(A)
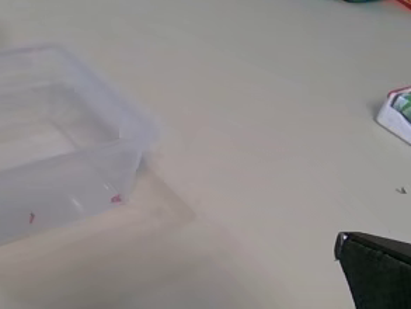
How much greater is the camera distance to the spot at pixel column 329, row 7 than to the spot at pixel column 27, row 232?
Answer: by 0.372 m
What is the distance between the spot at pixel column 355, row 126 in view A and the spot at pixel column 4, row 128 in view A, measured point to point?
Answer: roughly 0.245 m
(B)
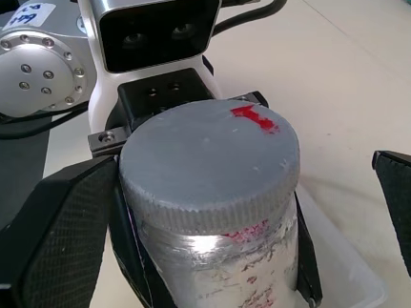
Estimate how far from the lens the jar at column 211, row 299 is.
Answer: Roughly 0.100 m from the viewpoint.
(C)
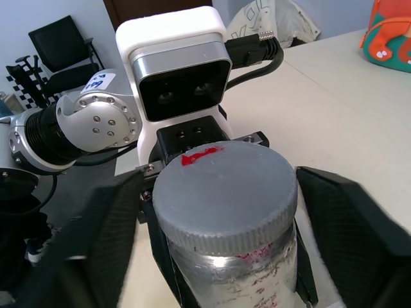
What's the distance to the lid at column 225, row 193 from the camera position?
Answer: Approximately 0.081 m.
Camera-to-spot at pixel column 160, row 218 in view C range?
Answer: Roughly 0.080 m.
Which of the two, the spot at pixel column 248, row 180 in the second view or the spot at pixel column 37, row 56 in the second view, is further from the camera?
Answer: the spot at pixel column 37, row 56 in the second view
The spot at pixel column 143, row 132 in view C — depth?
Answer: About 0.160 m from the camera.
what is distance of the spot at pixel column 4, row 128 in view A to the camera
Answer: Approximately 0.307 m.
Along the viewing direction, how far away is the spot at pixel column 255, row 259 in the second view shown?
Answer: It's about 0.095 m away.
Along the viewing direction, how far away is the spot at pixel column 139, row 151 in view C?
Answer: It's 0.165 m away.
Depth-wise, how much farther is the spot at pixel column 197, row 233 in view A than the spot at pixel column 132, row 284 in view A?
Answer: 0.040 m.
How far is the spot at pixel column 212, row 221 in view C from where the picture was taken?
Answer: 0.073 m.
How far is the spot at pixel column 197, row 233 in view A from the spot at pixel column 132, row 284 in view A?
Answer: roughly 0.051 m
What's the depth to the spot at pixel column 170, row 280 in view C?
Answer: About 0.107 m from the camera.
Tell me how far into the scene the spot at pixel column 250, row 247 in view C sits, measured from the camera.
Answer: Roughly 0.073 m.
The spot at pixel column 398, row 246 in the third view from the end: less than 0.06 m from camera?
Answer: nope
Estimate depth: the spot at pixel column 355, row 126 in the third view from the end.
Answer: I'd say 0.418 m.
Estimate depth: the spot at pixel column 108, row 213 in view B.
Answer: Looks like 0.095 m.
